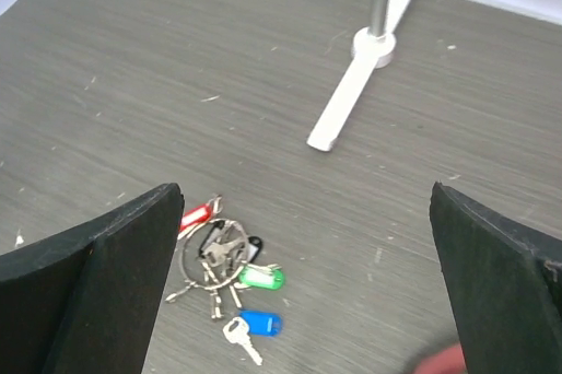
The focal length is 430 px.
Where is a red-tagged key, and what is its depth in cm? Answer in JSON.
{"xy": [198, 217], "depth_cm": 51.5}
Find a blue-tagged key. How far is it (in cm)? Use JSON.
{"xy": [264, 324], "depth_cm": 44.9}
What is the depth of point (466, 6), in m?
0.67
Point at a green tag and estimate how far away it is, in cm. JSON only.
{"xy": [268, 279], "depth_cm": 47.2}
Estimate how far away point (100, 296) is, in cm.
9.3
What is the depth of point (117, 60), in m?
0.65
